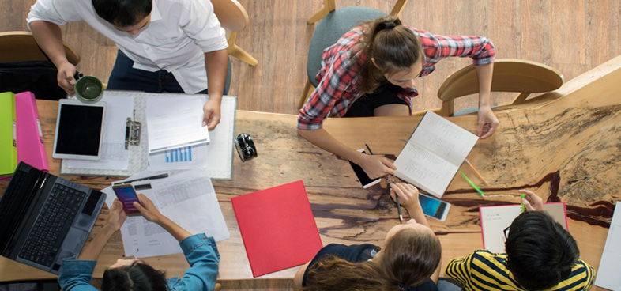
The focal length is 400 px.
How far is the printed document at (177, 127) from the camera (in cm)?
141.2
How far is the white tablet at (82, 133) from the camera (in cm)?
138.3
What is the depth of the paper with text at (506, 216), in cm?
142.2
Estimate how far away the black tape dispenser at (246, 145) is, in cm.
139.8
